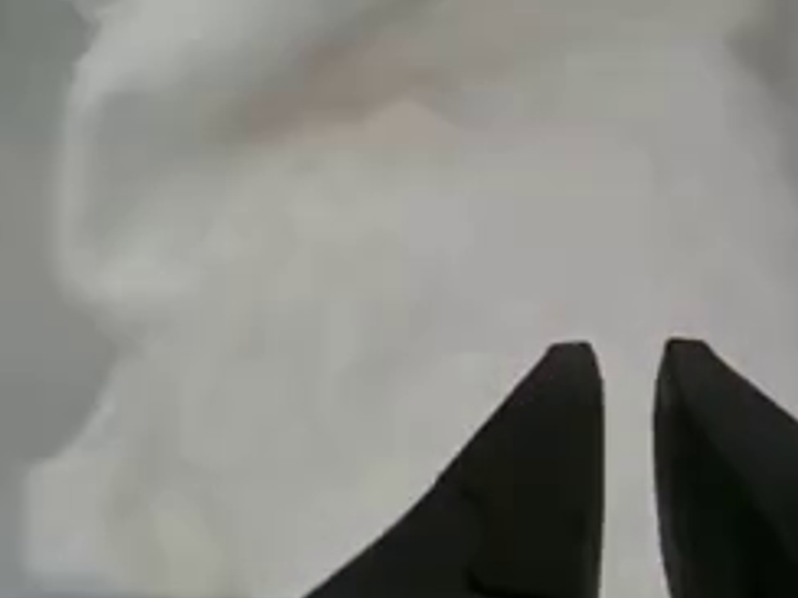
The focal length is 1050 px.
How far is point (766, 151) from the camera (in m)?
0.304
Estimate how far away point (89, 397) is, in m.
0.332
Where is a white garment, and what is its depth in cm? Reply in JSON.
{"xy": [423, 148], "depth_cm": 33.3}
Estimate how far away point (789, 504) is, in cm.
7.0
